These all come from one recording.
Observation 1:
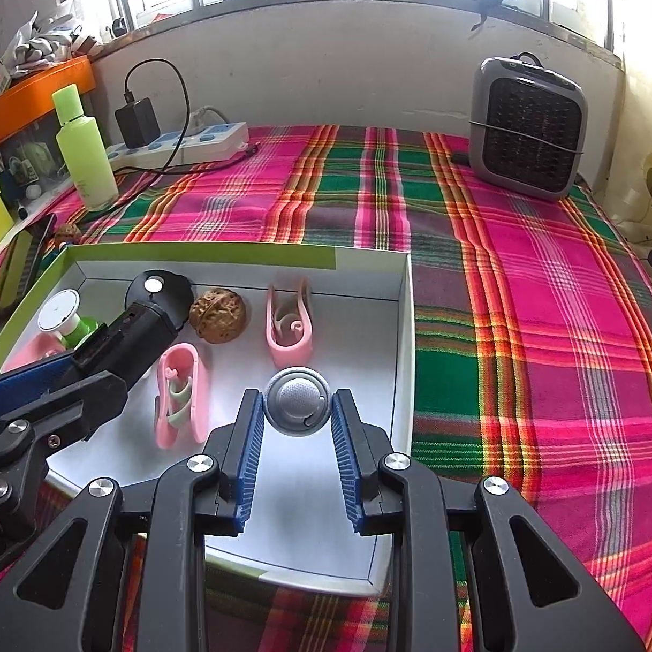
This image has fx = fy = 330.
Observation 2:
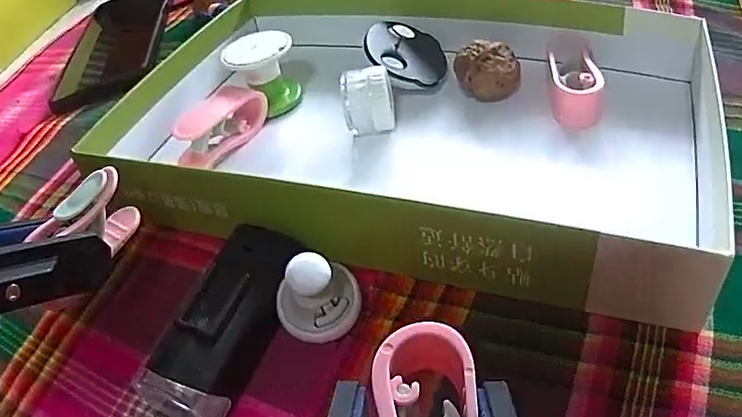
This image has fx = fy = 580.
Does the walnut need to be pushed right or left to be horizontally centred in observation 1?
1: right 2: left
1: right
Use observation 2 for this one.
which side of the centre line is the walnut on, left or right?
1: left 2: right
2: right
